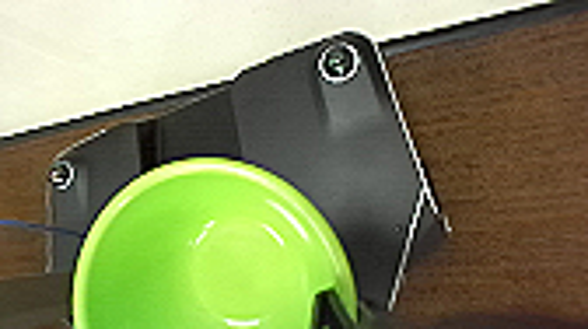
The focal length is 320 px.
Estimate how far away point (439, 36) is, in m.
0.640
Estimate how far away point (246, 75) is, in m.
0.484
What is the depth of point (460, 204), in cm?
58.5
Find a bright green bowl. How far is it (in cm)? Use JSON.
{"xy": [211, 253], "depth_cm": 18.7}
